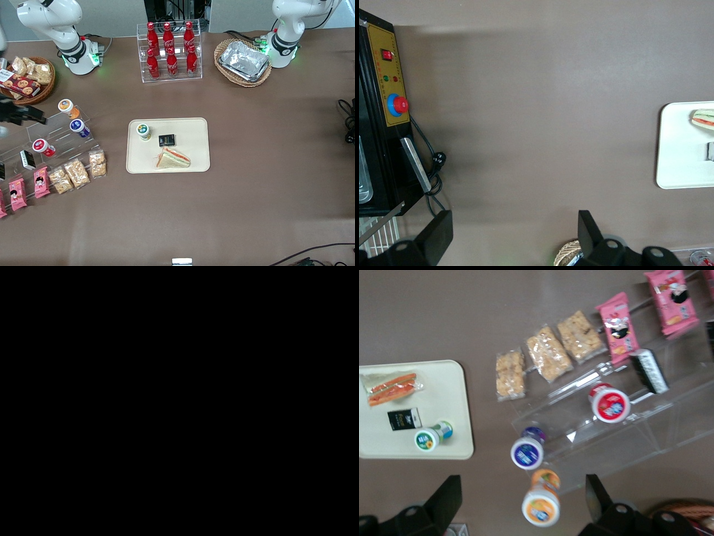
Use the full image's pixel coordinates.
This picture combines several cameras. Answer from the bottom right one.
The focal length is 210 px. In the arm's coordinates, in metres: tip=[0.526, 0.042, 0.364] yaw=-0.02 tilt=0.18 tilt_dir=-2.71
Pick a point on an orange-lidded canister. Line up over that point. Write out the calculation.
Orange-lidded canister: at (541, 505)
Going straight down, the gripper lands at: (560, 394)
Gap right in the picture ≈ -0.012 m
Gap up in the picture ≈ -0.132 m
Picture right, in the arm's axes = (cos(yaw), sin(yaw)) = (cos(-0.02), sin(-0.02)) = (1.000, -0.020)
Picture up, in the arm's axes = (-sin(yaw), cos(yaw)) = (0.020, 1.000)
Move = gap right × picture right + gap up × picture up = -0.012 × (1.000, -0.020) + (-0.132) × (0.020, 1.000) = (-0.015, -0.132) m
Goal = tip + move = (0.526, 0.042) + (-0.015, -0.132) = (0.511, -0.090) m
Length of the move = √((-0.015)² + (-0.132)²) = 0.133 m
Lined up already (within 0.02 m)? 0.133 ≥ 0.02, so no
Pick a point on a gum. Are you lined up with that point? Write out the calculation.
Gum: at (429, 438)
Going straight down, the gripper lands at: (560, 394)
Gap right in the picture ≈ -0.297 m
Gap up in the picture ≈ -0.093 m
Picture right, in the arm's axes = (cos(yaw), sin(yaw)) = (cos(-0.02), sin(-0.02)) = (1.000, -0.020)
Picture up, in the arm's axes = (-sin(yaw), cos(yaw)) = (0.020, 1.000)
Move = gap right × picture right + gap up × picture up = -0.297 × (1.000, -0.020) + (-0.093) × (0.020, 1.000) = (-0.299, -0.087) m
Goal = tip + move = (0.526, 0.042) + (-0.299, -0.087) = (0.227, -0.045) m
Length of the move = √((-0.299)² + (-0.087)²) = 0.311 m
Lined up (within 0.02 m)? 0.311 ≥ 0.02, so no
